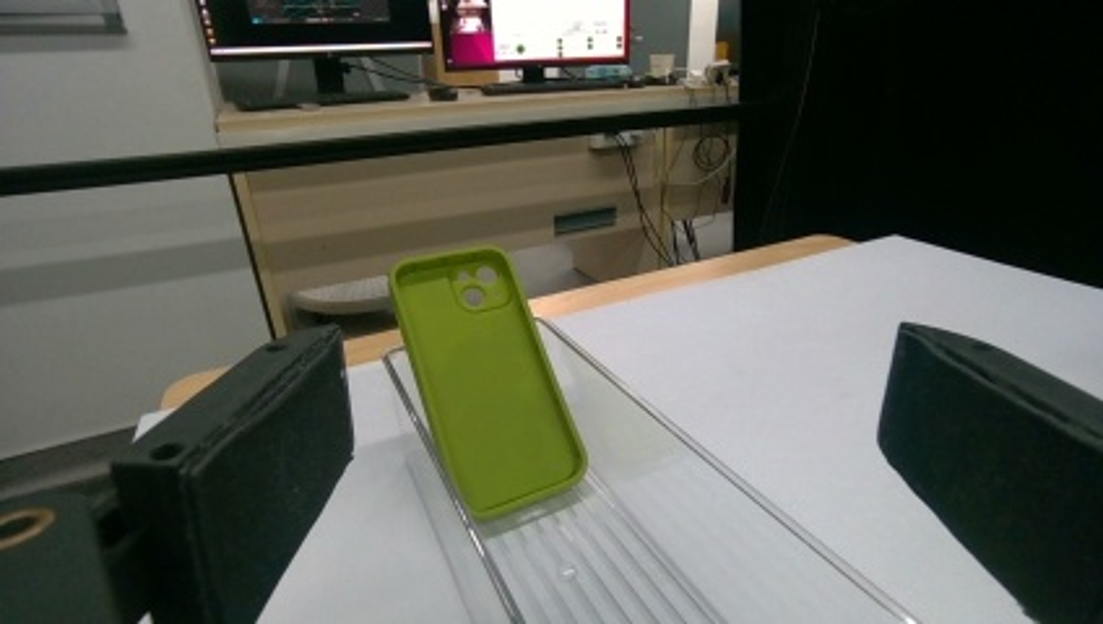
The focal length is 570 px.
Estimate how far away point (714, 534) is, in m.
0.24
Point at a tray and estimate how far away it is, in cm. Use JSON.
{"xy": [677, 518], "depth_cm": 26.4}
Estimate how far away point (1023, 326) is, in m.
0.47
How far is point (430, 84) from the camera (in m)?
1.97
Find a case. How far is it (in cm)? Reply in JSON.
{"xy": [487, 380], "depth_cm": 32.1}
